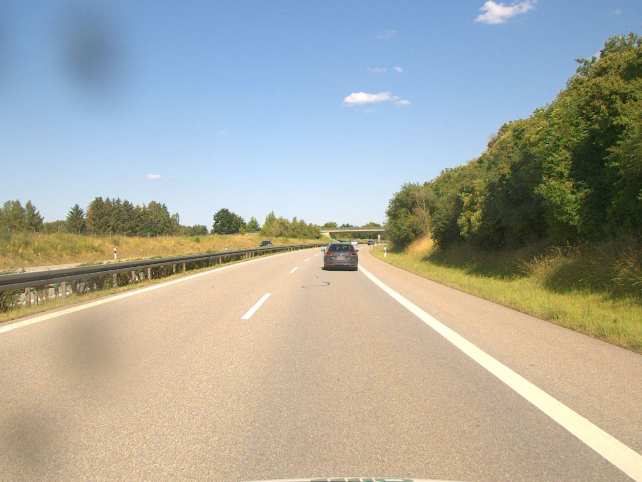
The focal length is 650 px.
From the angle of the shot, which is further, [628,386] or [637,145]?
[637,145]

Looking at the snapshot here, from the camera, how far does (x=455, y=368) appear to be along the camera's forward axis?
775 centimetres

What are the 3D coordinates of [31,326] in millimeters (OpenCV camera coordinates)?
(-4838, 1363, 10892)

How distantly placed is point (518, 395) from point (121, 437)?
12.6 feet

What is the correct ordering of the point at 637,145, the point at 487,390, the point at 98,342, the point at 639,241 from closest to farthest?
the point at 487,390
the point at 98,342
the point at 637,145
the point at 639,241

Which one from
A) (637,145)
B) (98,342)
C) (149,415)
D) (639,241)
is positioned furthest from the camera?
(639,241)

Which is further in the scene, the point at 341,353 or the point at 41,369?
the point at 341,353

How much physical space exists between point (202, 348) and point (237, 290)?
33.2ft

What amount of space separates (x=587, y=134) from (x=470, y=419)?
2012 cm

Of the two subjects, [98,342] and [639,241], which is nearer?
[98,342]

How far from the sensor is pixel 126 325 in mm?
11231

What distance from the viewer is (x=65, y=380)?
6.93 metres

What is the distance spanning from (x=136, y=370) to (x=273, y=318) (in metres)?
5.26

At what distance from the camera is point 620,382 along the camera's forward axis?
7.14 meters

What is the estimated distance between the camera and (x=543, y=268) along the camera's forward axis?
2484 cm

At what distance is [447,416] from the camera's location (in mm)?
5669

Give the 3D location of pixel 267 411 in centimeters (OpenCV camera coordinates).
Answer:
(-47, 145, 581)

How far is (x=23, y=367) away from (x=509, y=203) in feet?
91.2

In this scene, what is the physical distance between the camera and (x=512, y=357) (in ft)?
28.4

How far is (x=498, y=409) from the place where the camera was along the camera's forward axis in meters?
5.99

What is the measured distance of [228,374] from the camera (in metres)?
7.38

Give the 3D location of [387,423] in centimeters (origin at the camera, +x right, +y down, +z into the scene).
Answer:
(56, 145, 541)

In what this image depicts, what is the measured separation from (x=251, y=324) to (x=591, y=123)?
1578 cm
